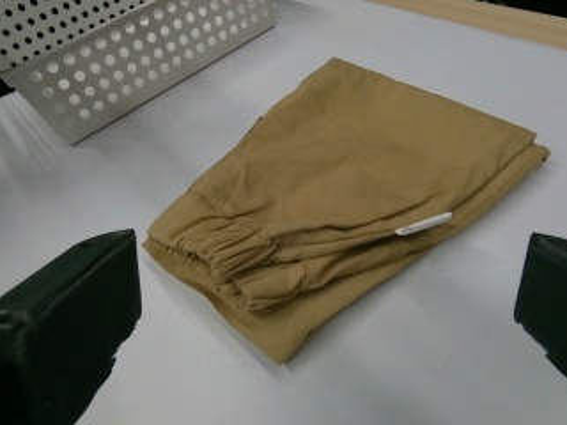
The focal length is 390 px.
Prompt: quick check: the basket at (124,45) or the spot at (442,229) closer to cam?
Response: spot at (442,229)

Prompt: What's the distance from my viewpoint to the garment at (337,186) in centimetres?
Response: 24.6

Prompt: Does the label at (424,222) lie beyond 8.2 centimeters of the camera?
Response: Yes.

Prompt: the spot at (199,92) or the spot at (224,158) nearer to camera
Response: spot at (224,158)

